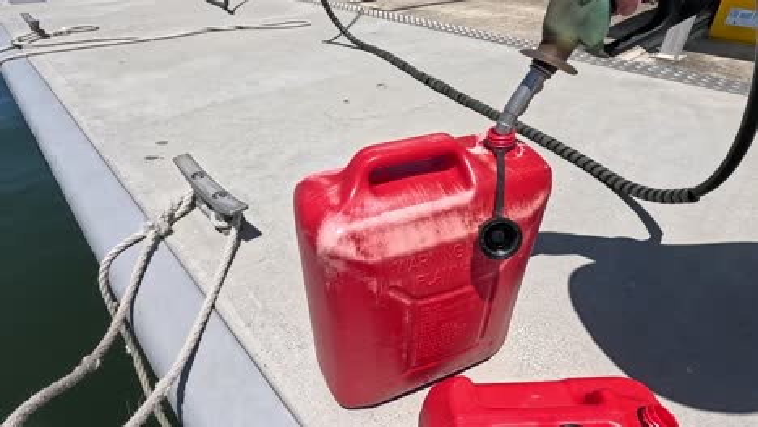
Can you tell how far the metal nozzle spout is from the camera?
A) 999 millimeters
B) 693 millimeters
Answer:
A) 999 millimeters
Can you tell how far the red fuel container at (412, 261) is from the camera?
A) 919 millimeters
B) 470 millimeters
Answer:
A) 919 millimeters
Can you tell how far the jerry can handle at (402, 157) is from the camera?
A) 908 millimeters
B) 531 millimeters
Answer:
A) 908 millimeters
For my lab report, what is the width of the red fuel container at (412, 261)?
A) 337 millimeters
B) 473 millimeters
Answer:
A) 337 millimeters
What's the distance between the metal nozzle spout at (522, 97) and the jerry can handle at (402, 157)?
A) 220 millimeters
B) 429 millimeters
C) 113 millimeters
D) 58 millimeters
Answer:
A) 220 millimeters
Do you know how wide the metal nozzle spout is?
A) 47 millimeters
B) 25 millimeters
Answer:
B) 25 millimeters
